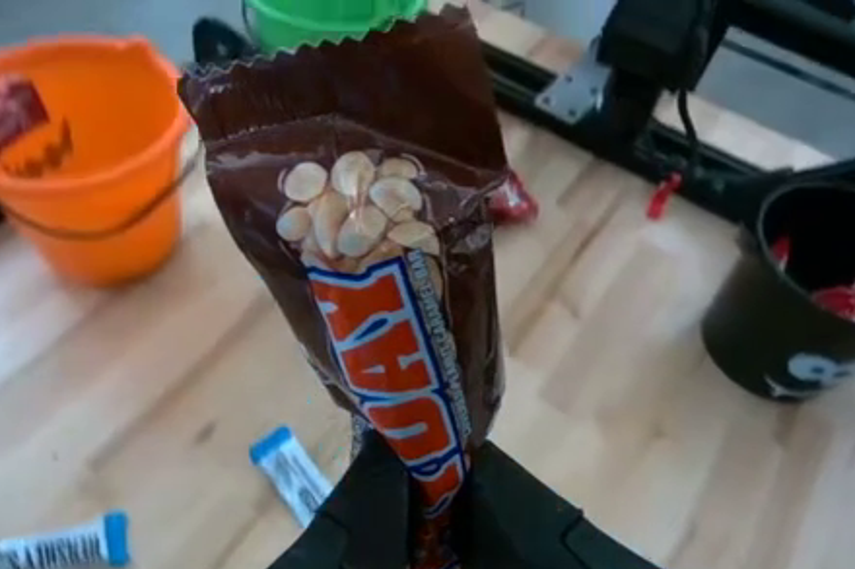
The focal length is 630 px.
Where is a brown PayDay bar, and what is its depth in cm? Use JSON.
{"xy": [350, 127], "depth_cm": 7.5}
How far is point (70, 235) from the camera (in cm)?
42.2
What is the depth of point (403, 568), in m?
0.065
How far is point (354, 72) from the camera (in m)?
0.074
